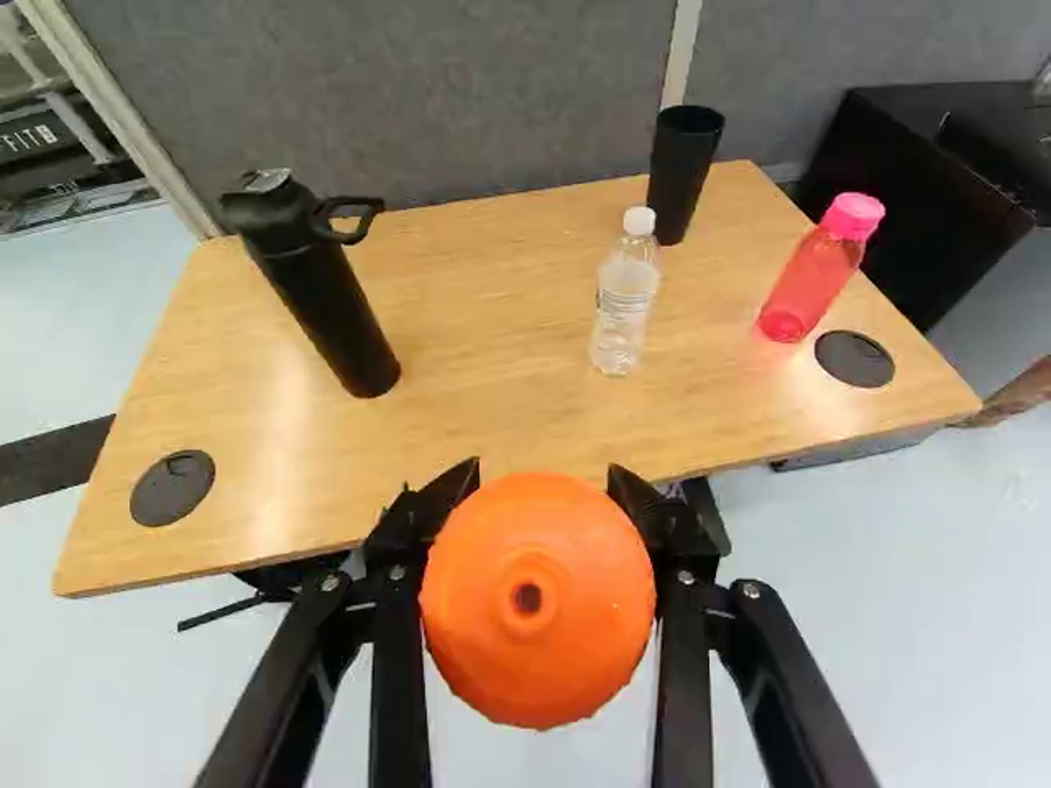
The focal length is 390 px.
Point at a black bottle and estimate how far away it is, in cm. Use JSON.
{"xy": [279, 217], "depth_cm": 31.1}
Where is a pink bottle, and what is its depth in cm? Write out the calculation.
Location: (830, 253)
Edges: (797, 250), (845, 284)
Span in pixels = sqrt((845 - 797)^2 + (284 - 250)^2) = 59 px
Actual span: about 6.6 cm
Distance from the camera = focal length * actual span / span in pixels = 390 * 6.6 / 59 = 43.6 cm
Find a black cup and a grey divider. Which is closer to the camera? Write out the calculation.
Black cup: pixel (680, 189), depth: about 56.2 cm
Grey divider: pixel (411, 102), depth: about 62.9 cm
Compare the depths: 56.2 < 62.9
Answer: black cup
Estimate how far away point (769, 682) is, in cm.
10.0
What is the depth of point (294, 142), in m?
0.642
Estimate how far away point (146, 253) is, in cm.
195.6
